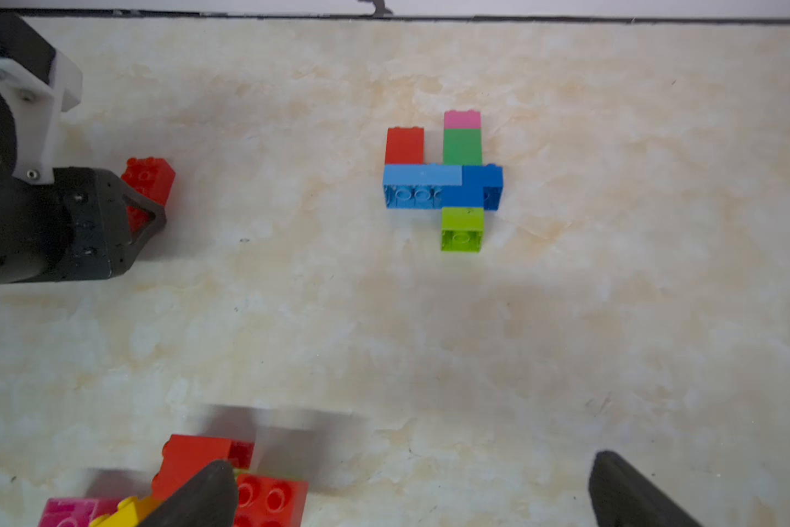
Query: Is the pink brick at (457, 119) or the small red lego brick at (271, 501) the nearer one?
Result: The small red lego brick
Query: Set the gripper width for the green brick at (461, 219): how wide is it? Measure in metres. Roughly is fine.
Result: 0.03 m
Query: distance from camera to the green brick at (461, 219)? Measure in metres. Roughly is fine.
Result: 0.28 m
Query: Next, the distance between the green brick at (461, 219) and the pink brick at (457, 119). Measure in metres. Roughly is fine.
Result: 0.10 m
